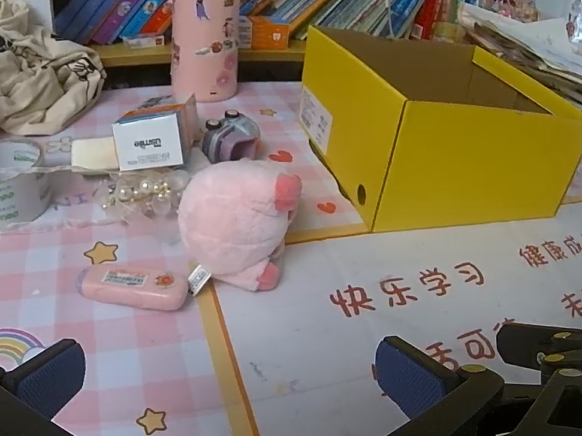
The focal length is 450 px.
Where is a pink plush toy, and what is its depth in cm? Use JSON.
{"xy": [237, 228], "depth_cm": 27.1}
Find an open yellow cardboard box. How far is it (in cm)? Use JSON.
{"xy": [464, 156], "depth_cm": 32.4}
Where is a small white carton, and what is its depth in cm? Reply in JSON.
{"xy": [153, 141], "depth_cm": 33.9}
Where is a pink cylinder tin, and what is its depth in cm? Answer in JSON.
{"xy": [204, 36], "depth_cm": 49.8}
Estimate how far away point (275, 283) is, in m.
0.303
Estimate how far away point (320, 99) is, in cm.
44.1
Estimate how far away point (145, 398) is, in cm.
23.7
